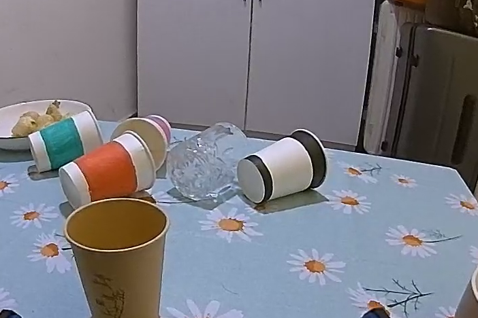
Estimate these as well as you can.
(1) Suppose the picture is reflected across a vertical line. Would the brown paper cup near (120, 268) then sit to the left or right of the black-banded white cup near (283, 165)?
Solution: Right.
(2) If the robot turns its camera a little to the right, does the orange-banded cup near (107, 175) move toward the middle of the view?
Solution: No.
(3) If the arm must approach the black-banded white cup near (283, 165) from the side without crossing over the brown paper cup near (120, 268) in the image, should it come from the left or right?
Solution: Right.
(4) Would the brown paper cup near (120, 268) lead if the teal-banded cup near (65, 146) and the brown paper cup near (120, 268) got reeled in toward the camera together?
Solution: Yes.
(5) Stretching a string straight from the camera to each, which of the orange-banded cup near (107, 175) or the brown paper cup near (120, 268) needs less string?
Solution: The brown paper cup.
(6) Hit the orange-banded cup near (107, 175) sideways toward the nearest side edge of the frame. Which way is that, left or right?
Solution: Left.
